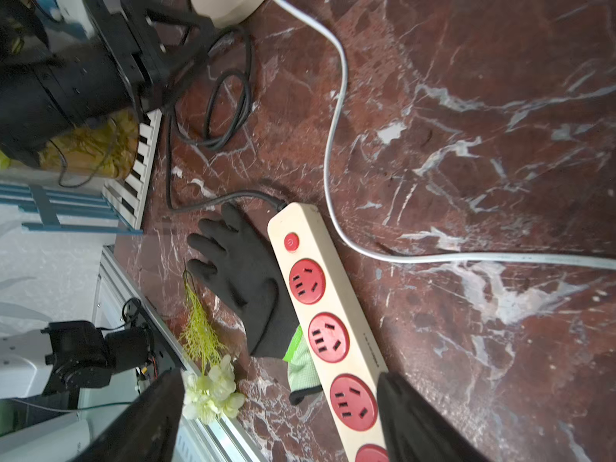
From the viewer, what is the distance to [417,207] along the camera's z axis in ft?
0.68

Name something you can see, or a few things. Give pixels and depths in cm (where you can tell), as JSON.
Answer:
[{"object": "cream power strip", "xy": [329, 305], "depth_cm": 21.3}, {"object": "white cord", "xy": [328, 161]}]

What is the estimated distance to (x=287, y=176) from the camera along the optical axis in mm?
278

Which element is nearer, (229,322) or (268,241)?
(268,241)

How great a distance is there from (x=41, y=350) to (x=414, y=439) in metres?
0.45

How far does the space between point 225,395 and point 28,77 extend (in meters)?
0.33

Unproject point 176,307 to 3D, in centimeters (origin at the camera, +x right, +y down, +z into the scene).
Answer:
(-21.2, 11.4, 39.4)

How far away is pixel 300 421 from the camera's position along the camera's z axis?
260 millimetres

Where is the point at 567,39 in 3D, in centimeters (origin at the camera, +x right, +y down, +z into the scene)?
(14.6, -10.2, 16.8)

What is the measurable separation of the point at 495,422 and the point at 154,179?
1.719ft

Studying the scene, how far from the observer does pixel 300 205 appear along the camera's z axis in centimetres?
23.3

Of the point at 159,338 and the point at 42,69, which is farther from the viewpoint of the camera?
the point at 159,338

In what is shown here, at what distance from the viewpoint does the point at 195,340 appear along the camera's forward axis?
34.6 cm

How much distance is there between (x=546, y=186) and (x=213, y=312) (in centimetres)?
34.7

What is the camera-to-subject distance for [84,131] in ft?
1.34

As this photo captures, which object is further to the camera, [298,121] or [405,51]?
[298,121]

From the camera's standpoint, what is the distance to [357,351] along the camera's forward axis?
198mm

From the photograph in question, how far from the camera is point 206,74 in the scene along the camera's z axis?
14.43 inches
